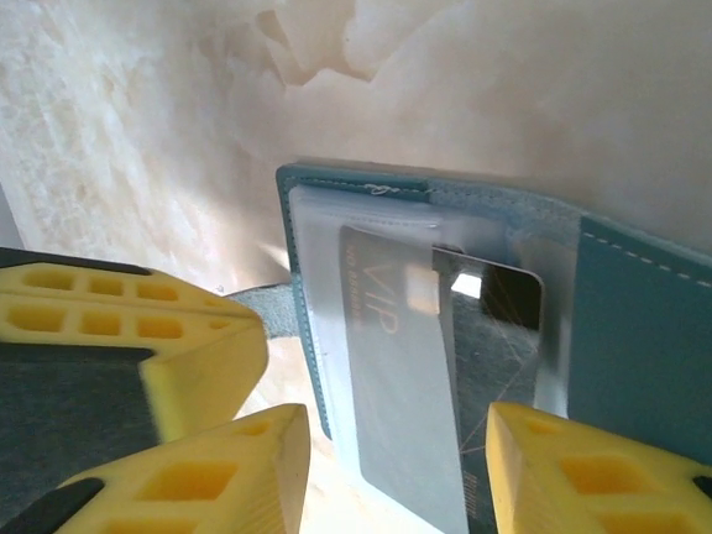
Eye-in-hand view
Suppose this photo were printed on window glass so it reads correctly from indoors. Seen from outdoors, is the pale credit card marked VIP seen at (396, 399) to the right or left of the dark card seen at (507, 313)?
right
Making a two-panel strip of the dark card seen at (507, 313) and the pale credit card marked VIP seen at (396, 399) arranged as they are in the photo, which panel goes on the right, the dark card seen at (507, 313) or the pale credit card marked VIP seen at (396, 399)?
the dark card
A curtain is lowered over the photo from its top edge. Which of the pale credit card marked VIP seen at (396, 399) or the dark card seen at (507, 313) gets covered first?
the dark card
